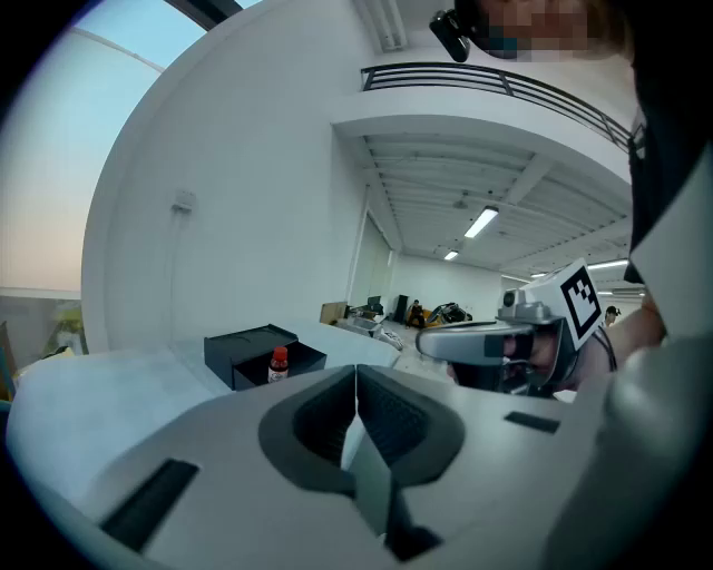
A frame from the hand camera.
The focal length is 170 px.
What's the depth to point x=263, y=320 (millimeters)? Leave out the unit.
1000
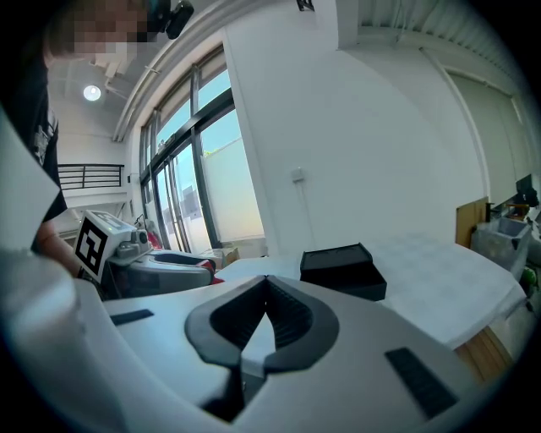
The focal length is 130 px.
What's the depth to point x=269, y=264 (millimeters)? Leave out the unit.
674
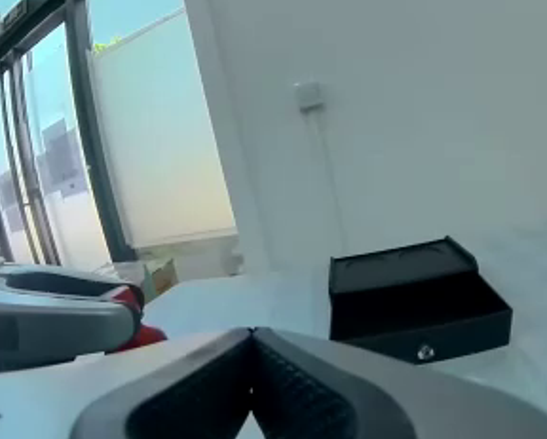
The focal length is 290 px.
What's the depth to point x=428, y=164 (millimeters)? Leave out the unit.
852
